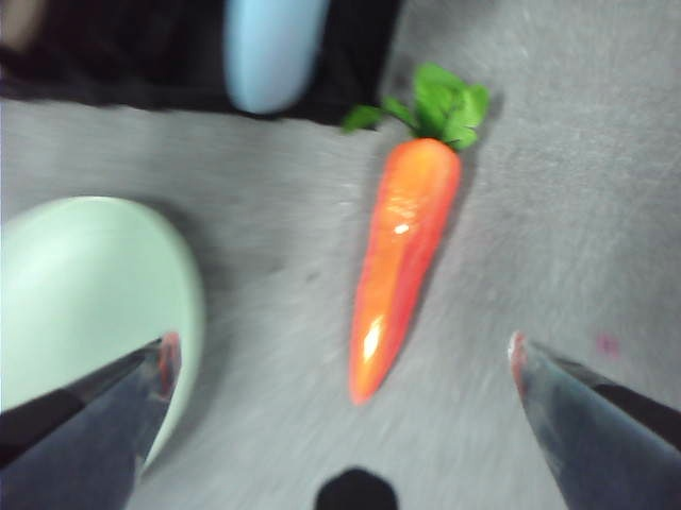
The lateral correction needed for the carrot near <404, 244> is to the right.
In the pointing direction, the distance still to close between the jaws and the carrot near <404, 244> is four inches.
